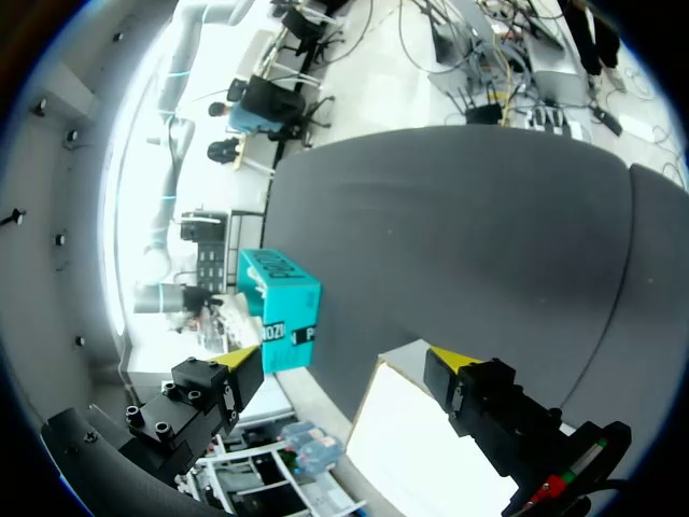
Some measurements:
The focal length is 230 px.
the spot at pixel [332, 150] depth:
24 in
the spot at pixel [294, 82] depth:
105 in
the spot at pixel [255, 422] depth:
89 in
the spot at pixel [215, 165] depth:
100 in
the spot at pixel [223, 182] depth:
105 in
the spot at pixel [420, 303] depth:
14 in
